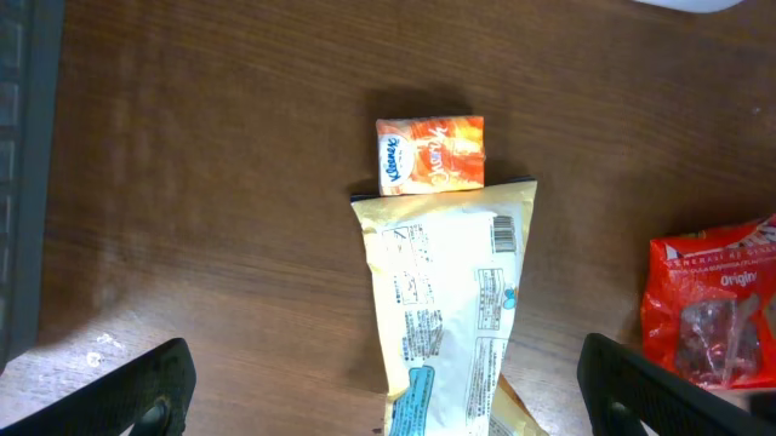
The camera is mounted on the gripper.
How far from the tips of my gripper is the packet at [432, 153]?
19.4 cm

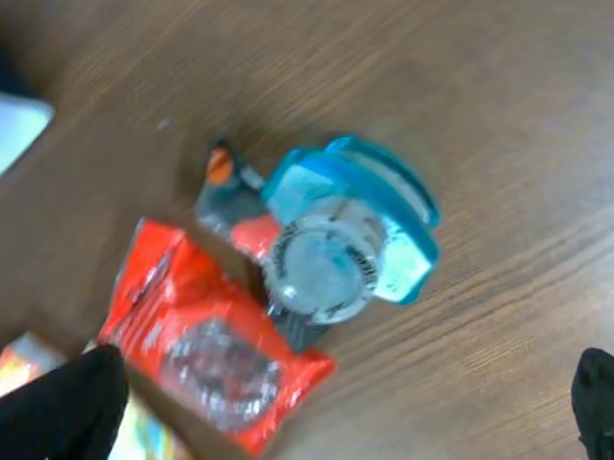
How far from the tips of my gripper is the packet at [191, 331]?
23.4 cm

